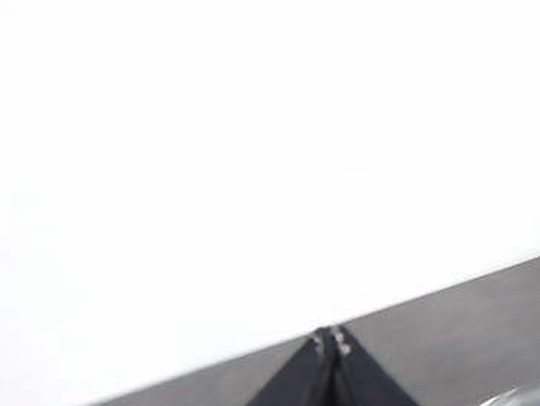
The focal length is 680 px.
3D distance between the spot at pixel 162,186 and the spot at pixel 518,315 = 44 centimetres.
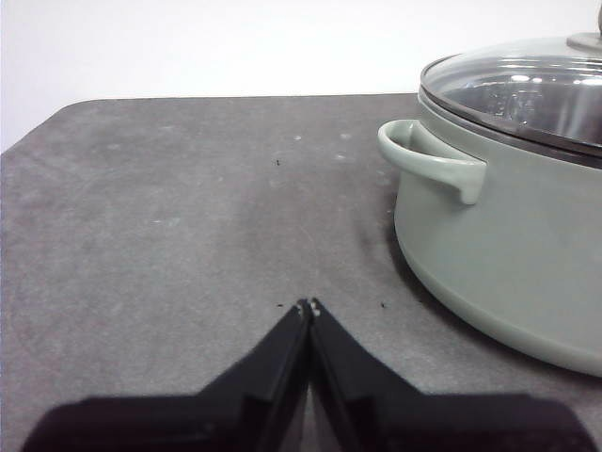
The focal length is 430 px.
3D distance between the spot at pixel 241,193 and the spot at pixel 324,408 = 36 centimetres.
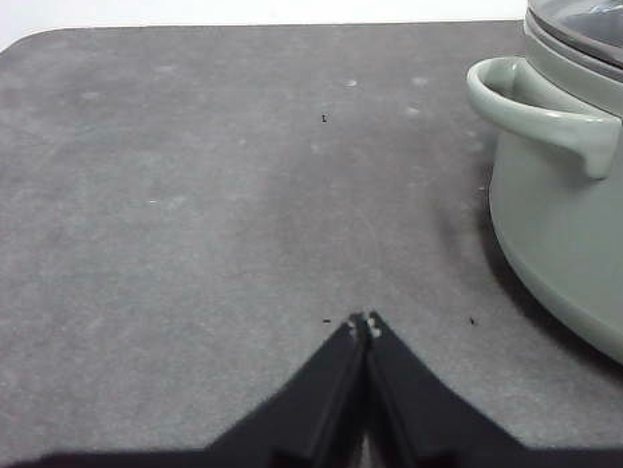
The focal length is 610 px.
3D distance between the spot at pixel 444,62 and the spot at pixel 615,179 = 43 centimetres.
